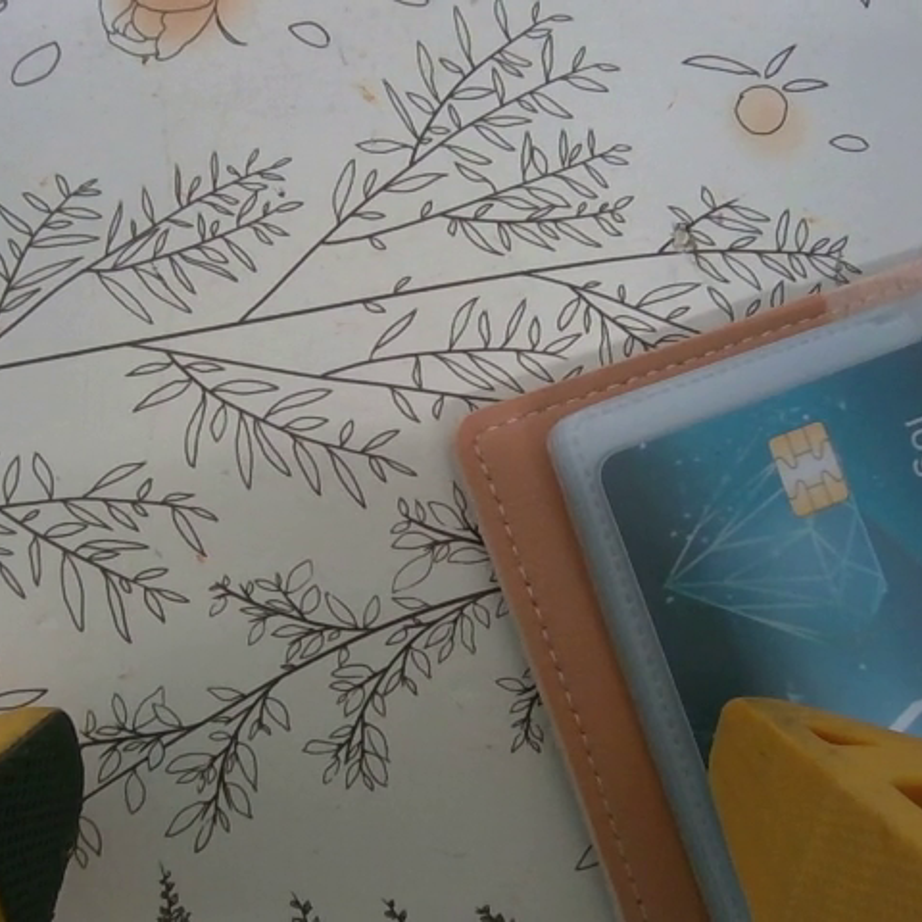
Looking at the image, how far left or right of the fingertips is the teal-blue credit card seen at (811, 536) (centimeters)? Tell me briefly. Looks like 5.6 cm right.
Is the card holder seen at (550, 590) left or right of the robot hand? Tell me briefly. Right, as far as I can tell.
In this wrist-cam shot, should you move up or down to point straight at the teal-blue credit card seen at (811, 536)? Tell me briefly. It's up.
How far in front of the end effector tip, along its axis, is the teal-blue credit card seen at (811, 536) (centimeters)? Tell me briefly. That'd be 1.7 cm.
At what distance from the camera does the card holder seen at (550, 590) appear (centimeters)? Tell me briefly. About 10.4 cm.
